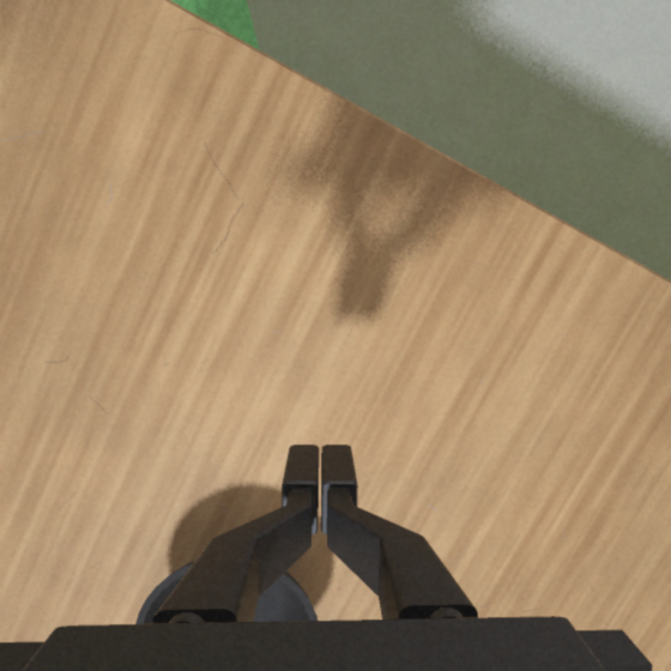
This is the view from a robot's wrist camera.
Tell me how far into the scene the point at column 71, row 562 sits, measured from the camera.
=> 16.6 cm.
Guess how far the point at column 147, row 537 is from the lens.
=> 16.6 cm.
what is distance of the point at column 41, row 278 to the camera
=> 15.0 cm.
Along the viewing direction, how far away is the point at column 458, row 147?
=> 69.1 cm.
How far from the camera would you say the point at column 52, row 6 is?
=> 13.7 cm.
